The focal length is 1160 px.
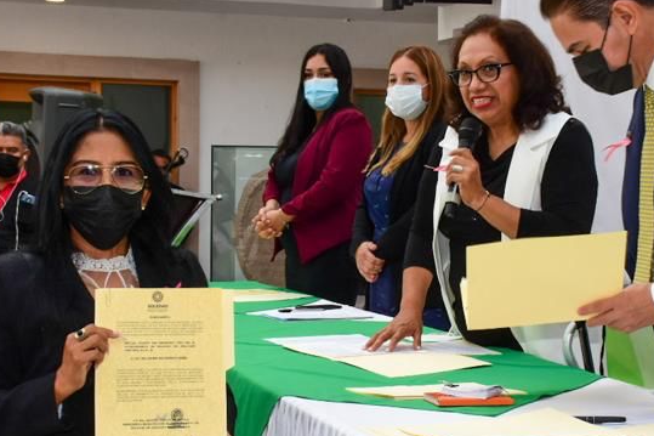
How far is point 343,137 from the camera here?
450cm

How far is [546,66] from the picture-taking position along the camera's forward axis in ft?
9.69

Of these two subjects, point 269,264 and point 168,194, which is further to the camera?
point 269,264

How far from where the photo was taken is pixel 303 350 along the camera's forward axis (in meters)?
2.88

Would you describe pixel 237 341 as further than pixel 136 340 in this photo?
Yes

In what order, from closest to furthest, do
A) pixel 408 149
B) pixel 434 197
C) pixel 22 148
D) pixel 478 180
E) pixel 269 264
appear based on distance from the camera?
pixel 478 180
pixel 434 197
pixel 408 149
pixel 22 148
pixel 269 264

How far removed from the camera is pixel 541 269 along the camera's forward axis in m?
2.02

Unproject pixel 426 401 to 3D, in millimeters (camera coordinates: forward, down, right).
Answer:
(2236, 355, 193)

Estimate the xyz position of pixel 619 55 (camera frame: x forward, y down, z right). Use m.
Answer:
(2.29, -0.32, 0.58)

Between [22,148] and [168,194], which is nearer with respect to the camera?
[168,194]

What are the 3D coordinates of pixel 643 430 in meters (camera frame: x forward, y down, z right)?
(1.92, 0.36, 0.53)

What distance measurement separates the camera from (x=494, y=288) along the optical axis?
2022mm

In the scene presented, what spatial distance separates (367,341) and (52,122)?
329 centimetres

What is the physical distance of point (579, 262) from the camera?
2.01 metres

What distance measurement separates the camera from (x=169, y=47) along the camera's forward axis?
10362mm

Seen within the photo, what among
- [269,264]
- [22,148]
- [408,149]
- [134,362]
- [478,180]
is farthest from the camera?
[269,264]

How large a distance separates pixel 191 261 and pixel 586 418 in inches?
29.7

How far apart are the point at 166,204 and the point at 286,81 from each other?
881 centimetres

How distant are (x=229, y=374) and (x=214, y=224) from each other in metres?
7.92

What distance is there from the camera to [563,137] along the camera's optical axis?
2855mm

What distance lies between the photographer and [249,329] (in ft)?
10.9

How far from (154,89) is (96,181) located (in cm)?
887

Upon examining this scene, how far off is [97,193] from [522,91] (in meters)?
1.39
